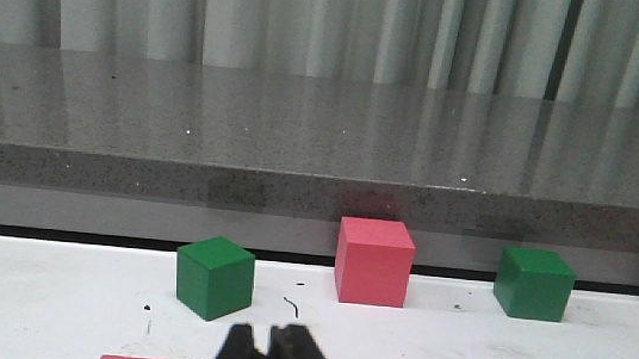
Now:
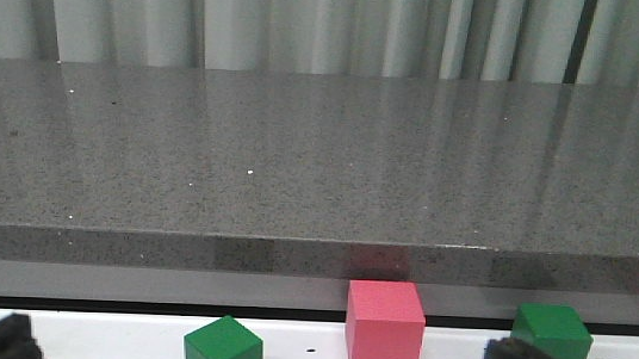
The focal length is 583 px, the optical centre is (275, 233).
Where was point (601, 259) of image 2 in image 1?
[584, 207]
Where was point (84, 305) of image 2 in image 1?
[74, 237]
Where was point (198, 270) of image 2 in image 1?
[192, 202]
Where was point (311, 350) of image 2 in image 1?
[301, 283]
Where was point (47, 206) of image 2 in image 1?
[46, 134]
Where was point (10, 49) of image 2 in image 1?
[13, 36]
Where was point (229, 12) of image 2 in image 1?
[230, 11]
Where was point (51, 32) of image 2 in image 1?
[55, 22]
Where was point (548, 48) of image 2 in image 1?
[531, 65]
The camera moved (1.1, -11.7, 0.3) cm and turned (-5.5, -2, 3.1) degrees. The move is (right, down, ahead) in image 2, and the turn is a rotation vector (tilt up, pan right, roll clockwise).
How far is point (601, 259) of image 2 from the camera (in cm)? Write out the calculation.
Same point in image 1: (584, 207)
Lens distortion: small
Corrected for the turn = (584, 207) rotated by (5.5, 2, -3.1) degrees = (611, 132)
Shift in y = 132 - 259 = -127 px
Pixels from centre = 132 - 233 = -101 px
Depth = (focal length * move down - pixels from centre * move ahead) / shift = (583 * (-11.7) - (-101) * 0.3) / (-127) = (-6821.1 - (-30.3)) / (-127) = -6790.8 / (-127) = 53.5 cm
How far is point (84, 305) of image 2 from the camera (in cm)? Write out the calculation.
Same point in image 1: (74, 237)
Lens distortion: small
Corrected for the turn = (74, 237) rotated by (5.5, 2, -3.1) degrees = (95, 191)
Shift in y = 191 - 305 = -114 px
Pixels from centre = 191 - 233 = -42 px
Depth = (focal length * move down - pixels from centre * move ahead) / shift = (583 * (-11.7) - (-42) * 0.3) / (-114) = (-6821.1 - (-12.6)) / (-114) = -6808.5 / (-114) = 59.7 cm
